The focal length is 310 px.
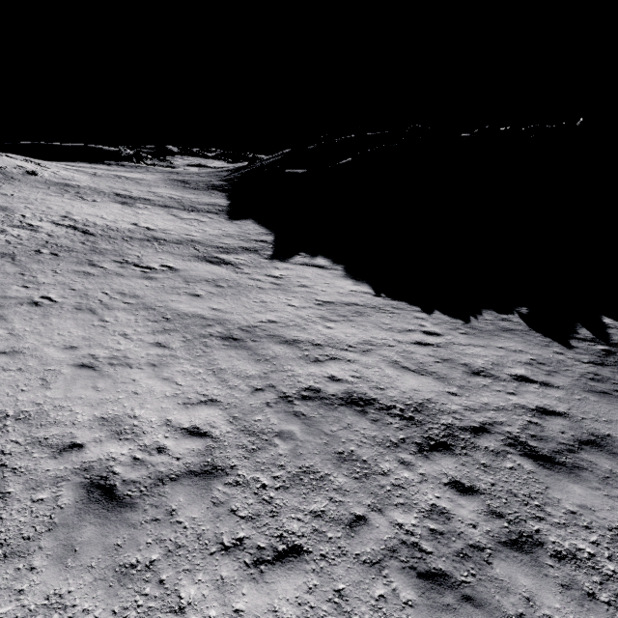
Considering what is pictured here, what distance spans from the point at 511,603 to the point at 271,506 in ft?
13.0

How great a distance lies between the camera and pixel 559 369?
10289 millimetres

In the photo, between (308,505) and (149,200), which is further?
(149,200)

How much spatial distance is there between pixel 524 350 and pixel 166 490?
1211 cm

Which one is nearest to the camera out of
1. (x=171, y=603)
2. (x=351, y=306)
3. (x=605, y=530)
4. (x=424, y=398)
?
(x=171, y=603)

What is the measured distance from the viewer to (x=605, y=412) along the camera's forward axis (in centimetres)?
848

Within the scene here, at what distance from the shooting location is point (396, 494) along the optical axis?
6.12 m

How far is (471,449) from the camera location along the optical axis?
7238 mm

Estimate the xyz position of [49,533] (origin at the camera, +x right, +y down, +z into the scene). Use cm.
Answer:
(-412, 357, 491)

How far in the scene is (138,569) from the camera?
15.3 ft

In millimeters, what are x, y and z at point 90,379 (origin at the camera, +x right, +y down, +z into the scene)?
(-5784, 1877, 8172)

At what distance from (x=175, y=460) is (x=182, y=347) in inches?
176

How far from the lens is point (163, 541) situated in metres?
5.03

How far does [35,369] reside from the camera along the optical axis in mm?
8227

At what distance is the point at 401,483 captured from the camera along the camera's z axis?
6.36m

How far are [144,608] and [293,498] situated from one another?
2.63m

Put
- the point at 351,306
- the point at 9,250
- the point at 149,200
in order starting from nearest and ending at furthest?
the point at 351,306, the point at 9,250, the point at 149,200

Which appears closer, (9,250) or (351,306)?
(351,306)

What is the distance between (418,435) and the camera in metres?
7.54

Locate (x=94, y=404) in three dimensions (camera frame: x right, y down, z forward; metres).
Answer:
(-5.18, 2.29, 7.45)

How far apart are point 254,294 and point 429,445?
1006 centimetres

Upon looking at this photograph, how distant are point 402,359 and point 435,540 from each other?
18.9 feet
